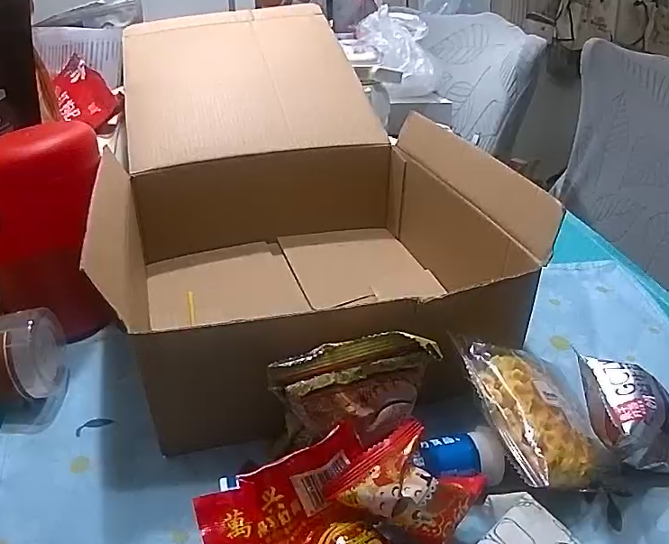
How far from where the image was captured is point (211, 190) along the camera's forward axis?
469 millimetres

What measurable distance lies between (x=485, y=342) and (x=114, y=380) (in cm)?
24.1

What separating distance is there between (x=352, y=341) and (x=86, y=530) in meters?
0.17

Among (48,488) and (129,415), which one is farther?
(129,415)

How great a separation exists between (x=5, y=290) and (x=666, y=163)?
3.484 feet

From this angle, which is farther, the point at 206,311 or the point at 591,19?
the point at 591,19

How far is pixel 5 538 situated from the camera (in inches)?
9.17

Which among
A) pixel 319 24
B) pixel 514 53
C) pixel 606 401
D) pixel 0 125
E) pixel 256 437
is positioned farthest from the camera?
pixel 514 53

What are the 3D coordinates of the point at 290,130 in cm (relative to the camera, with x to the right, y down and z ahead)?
(-3.8, -12.9, 49.0)

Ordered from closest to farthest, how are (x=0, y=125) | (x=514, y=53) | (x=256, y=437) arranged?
(x=256, y=437)
(x=0, y=125)
(x=514, y=53)

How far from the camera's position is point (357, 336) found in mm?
282

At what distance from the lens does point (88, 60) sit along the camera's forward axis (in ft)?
1.98

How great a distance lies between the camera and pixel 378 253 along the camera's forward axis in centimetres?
49.3

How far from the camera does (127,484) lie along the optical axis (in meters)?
0.27

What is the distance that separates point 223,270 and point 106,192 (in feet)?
0.46

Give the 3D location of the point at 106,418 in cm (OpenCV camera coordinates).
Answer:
(-14.2, 8.7, 31.6)

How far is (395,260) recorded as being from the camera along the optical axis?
0.48 m

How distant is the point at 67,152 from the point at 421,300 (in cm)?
25.1

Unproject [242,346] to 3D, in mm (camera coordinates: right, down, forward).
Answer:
(-45, 36, 266)

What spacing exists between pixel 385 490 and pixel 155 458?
0.473ft

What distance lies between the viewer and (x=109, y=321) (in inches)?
15.92

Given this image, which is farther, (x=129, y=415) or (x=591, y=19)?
(x=591, y=19)

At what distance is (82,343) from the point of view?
384mm
